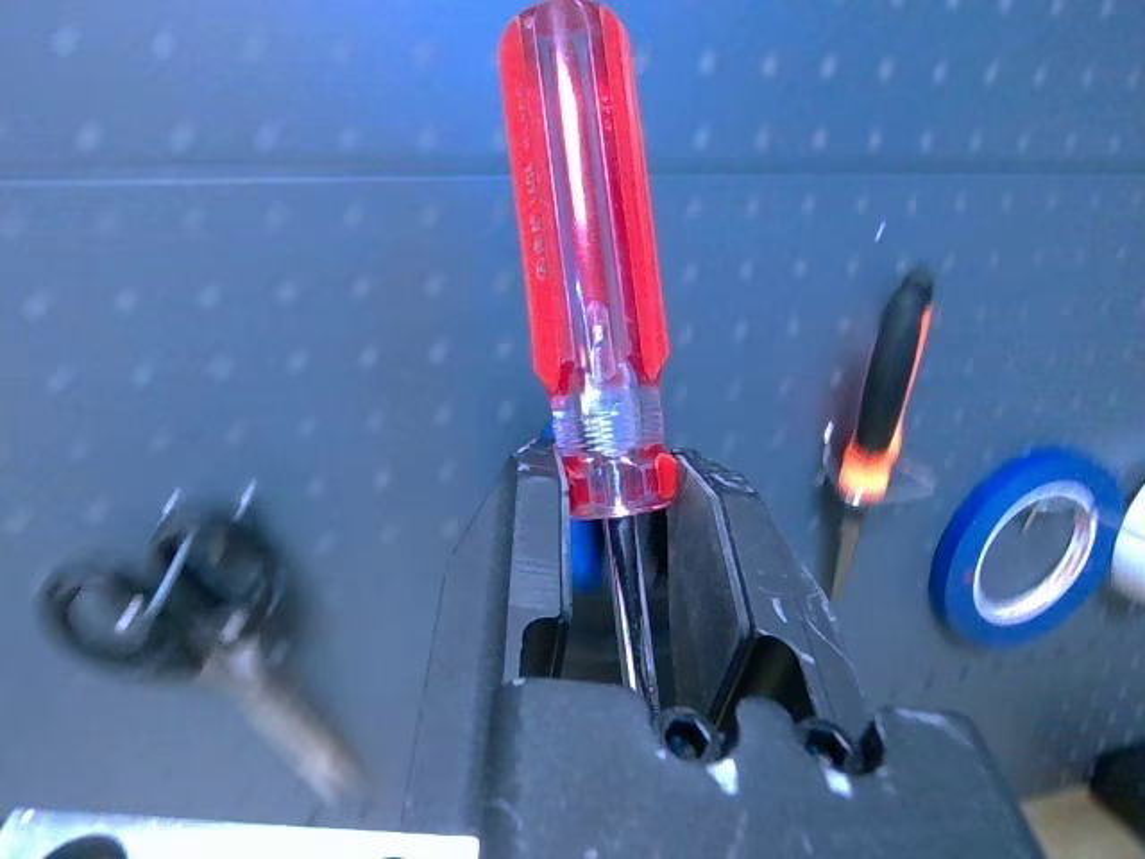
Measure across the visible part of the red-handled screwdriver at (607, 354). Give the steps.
Real size: about 2.3 cm
Endpoints: (536, 363), (667, 348)
Apparent size = sqrt((667 - 536)^2 + (363 - 348)^2) = 132 px
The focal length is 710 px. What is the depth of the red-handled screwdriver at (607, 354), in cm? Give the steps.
Depth = focal length * real size / apparent size = 710 * 2.3 / 132 = 12.4 cm
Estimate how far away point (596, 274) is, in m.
0.118
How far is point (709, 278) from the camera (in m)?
0.262
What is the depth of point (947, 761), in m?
0.061
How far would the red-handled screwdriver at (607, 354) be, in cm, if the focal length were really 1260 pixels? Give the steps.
Depth = focal length * real size / apparent size = 1260 * 2.3 / 132 = 22.0 cm
